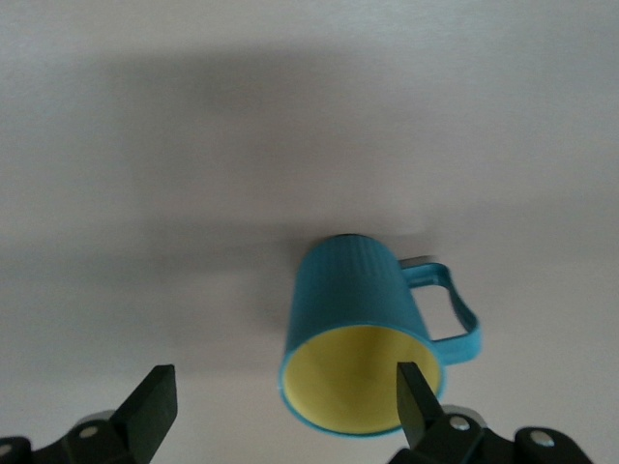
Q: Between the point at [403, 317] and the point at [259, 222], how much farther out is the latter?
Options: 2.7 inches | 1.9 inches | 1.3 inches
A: 2.7 inches
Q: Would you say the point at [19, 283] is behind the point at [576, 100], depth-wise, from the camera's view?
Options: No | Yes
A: Yes
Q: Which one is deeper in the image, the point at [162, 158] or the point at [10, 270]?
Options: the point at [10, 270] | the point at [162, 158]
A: the point at [10, 270]
